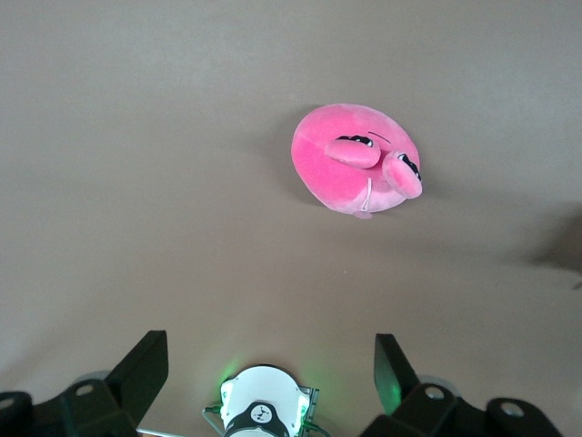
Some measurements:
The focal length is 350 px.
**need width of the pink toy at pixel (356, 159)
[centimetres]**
15.5

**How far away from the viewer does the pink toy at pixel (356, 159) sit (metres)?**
0.385

